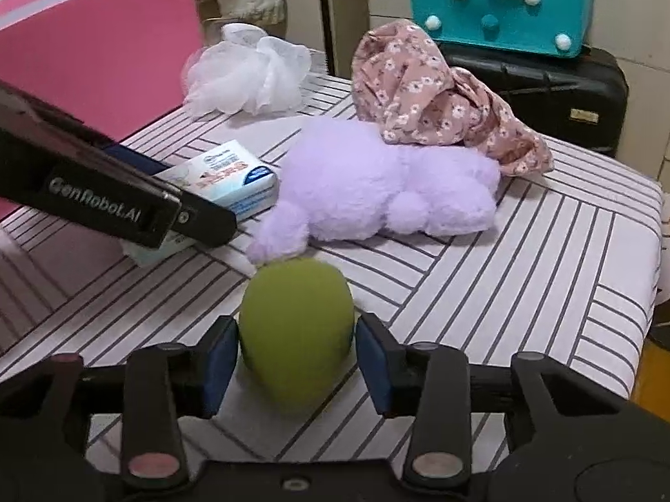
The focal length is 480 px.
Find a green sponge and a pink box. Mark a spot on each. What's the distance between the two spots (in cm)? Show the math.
Green sponge: at (295, 321), depth ≈ 13.8 cm
Pink box: at (98, 42), depth ≈ 27.4 cm
Difference across the image ≈ 18.9 cm
Depth difference = 27.4 − 13.8 = 13.6 cm
Straight-line distance = √(difference across the image² + depth difference²) = √(18.9² + 13.6²) = 23.3 cm
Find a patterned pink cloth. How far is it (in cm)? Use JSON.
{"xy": [421, 100], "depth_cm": 19.5}
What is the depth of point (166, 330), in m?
0.184
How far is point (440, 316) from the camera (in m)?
0.175
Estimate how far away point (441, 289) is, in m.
0.186
